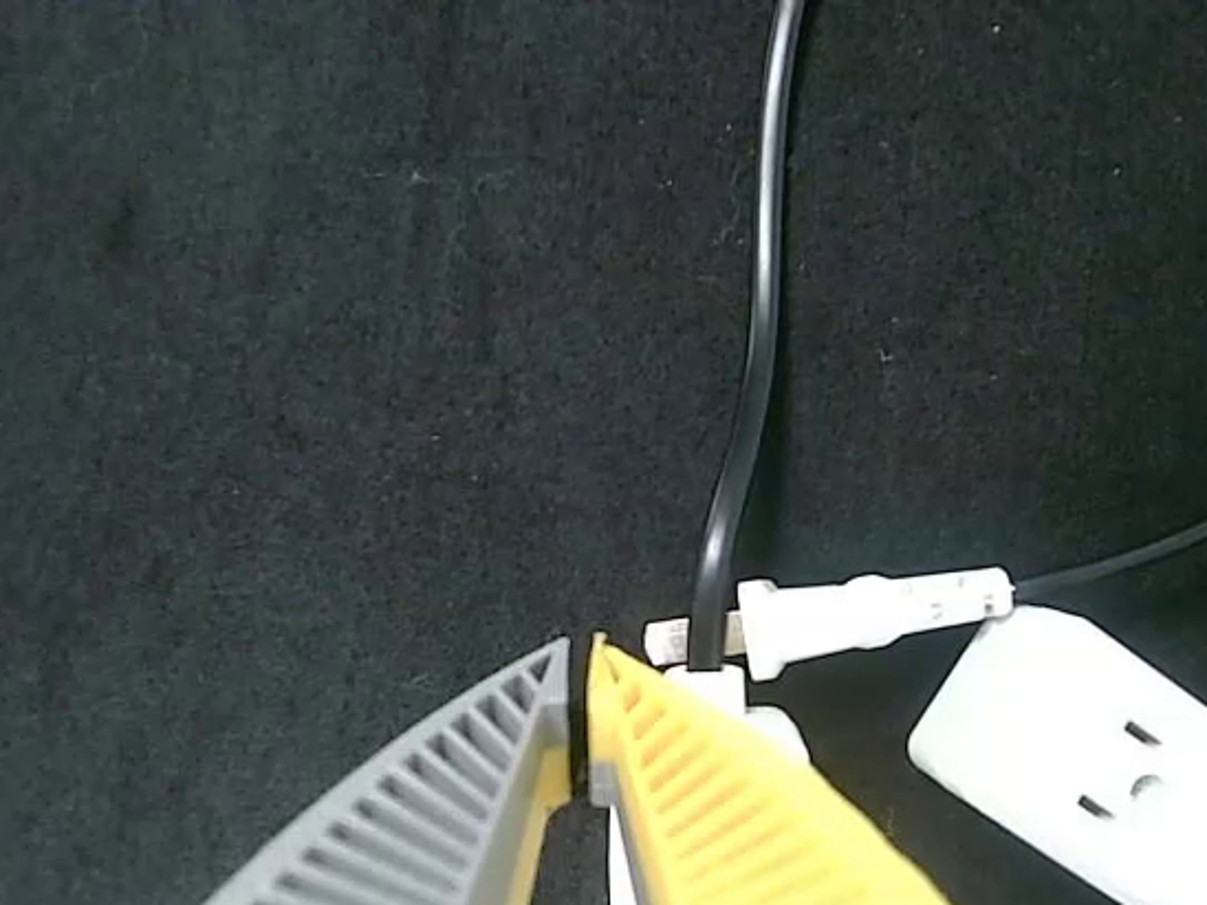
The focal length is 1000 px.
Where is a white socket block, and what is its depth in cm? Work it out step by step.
Location: (1058, 732)
Edge pixels: (1063, 865), (1182, 690)
Size in the image = √((1182 − 1063)² + (865 − 690)²) = 212 px
Actual size ≈ 2.9 cm
Depth = focal length × actual size ÷ size in the image = 1000 × 2.9 ÷ 212 = 13.7 cm
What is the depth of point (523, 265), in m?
0.165
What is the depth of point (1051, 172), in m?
0.164
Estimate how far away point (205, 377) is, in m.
0.165
